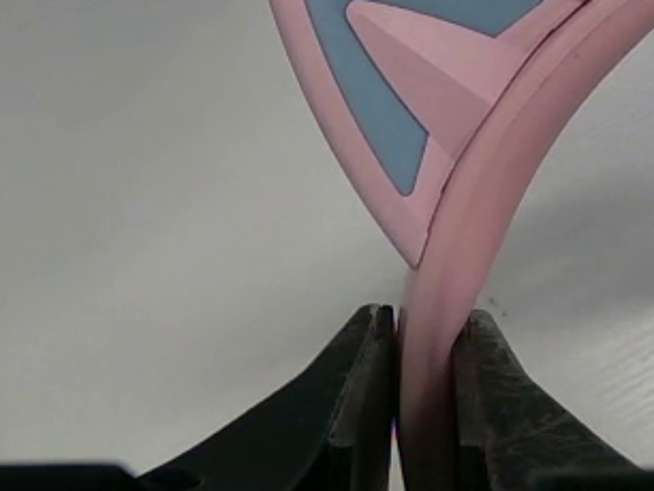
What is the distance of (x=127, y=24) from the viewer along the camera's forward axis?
31.7 cm

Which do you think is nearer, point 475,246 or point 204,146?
point 475,246

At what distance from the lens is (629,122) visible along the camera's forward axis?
29.9 cm

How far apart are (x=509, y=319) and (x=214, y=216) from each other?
11.7cm

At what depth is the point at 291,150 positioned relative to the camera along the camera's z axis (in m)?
0.315

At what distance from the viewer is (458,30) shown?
12.4 cm

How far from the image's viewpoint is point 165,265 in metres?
0.325

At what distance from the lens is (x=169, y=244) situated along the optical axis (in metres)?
0.324

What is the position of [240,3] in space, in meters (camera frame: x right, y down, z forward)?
(-0.031, -0.088, 0.311)

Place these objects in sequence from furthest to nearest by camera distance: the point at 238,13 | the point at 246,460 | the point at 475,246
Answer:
the point at 238,13, the point at 475,246, the point at 246,460

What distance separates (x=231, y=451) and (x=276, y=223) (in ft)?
0.770

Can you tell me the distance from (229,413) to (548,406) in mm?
247

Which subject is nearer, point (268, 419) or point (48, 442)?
point (268, 419)

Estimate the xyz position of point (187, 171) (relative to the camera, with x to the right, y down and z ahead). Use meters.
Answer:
(-0.051, -0.027, 0.320)

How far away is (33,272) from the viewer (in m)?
0.331

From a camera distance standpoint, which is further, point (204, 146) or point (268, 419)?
point (204, 146)

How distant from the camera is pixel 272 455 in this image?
0.274 feet

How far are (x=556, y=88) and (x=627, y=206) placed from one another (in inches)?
7.74

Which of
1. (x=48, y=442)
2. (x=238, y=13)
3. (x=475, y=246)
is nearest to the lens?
(x=475, y=246)

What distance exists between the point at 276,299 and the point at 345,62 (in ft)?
0.664

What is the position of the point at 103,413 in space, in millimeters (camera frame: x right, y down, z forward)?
(-83, 64, 334)

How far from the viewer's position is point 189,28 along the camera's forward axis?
0.314 m

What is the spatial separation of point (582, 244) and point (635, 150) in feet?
0.133
